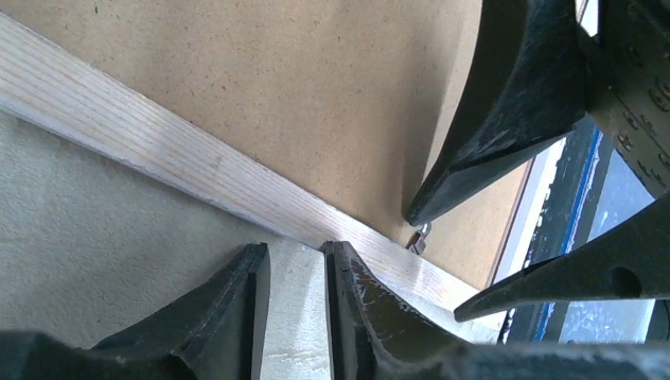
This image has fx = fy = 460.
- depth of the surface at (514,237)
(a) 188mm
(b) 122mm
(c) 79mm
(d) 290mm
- d
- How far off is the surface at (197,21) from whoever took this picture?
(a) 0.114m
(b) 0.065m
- a
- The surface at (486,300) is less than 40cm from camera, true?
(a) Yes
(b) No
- a
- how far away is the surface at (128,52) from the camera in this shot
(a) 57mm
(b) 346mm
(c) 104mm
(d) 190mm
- c
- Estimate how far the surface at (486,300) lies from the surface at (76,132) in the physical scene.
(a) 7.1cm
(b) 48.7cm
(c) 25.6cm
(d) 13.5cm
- d
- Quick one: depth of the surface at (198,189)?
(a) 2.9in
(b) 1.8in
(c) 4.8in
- c
